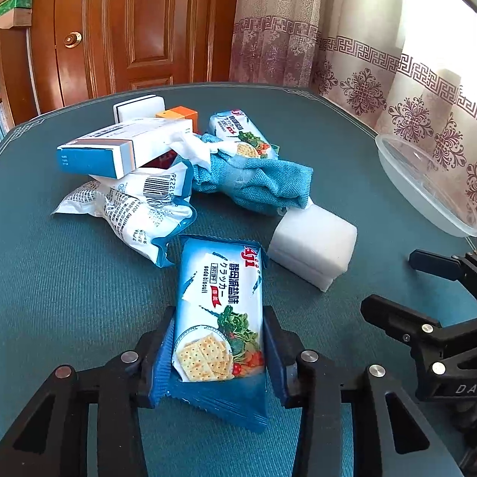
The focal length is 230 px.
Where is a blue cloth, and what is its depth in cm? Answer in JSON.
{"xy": [260, 184], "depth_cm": 14.9}
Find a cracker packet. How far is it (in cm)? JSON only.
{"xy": [218, 345], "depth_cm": 9.8}
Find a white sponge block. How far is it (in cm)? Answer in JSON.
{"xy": [313, 242], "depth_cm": 13.4}
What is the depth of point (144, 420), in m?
0.091
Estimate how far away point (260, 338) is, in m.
0.101
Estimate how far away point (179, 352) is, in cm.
9.5
